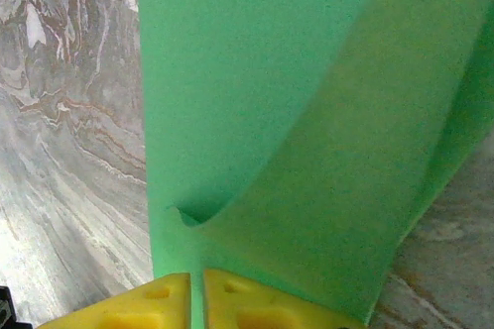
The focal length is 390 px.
Straight-line range from the fingertips to the green sheet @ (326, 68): 6cm.
